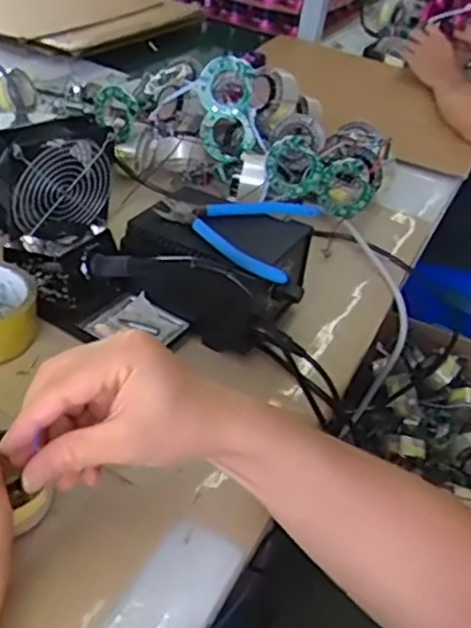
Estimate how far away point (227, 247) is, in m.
0.571
